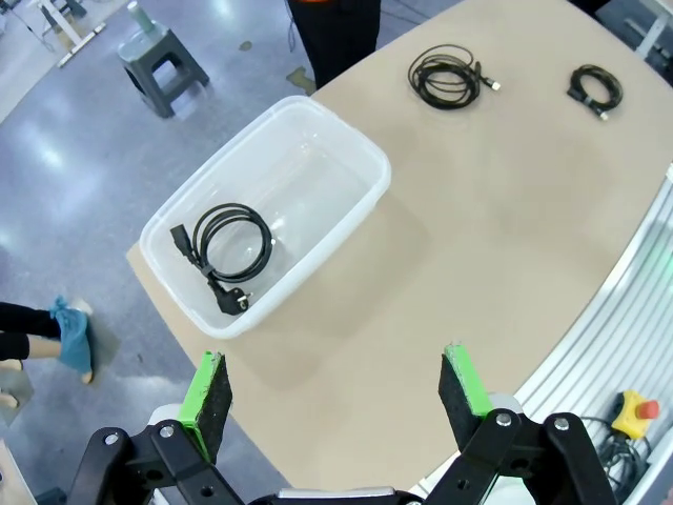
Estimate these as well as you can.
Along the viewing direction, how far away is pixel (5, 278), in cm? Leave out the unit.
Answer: 170.0
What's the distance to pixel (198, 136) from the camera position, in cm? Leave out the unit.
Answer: 177.1
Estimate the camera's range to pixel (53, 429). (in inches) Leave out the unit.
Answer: 55.8
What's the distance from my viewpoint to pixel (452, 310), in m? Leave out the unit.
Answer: 0.540
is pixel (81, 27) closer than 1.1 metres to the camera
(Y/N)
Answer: N.
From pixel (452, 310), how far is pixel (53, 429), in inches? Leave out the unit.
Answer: 78.3
